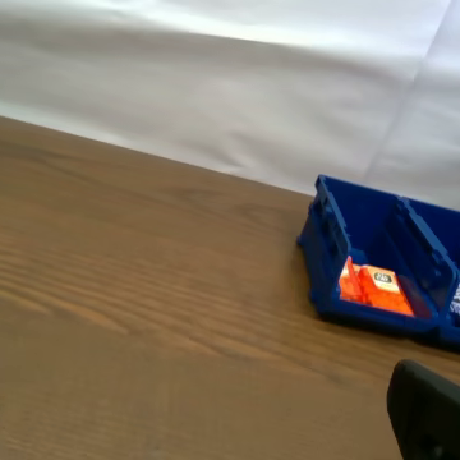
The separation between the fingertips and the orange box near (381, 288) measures 0.34 m.
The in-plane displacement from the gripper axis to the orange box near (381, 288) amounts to 0.17 m to the right and 0.15 m down.
